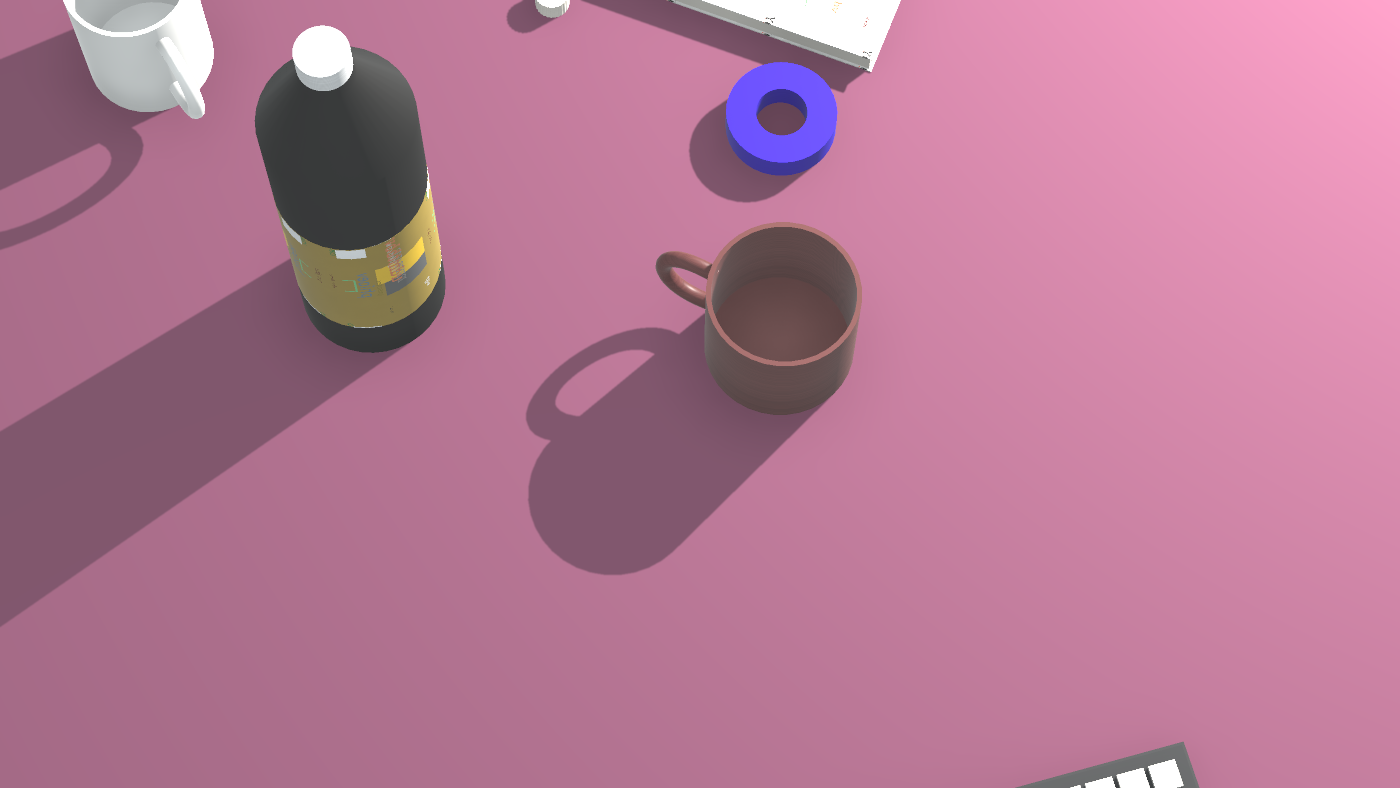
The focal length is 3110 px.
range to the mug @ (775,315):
1.89 m
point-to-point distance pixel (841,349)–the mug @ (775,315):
0.09 m
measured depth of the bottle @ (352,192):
1.67 m
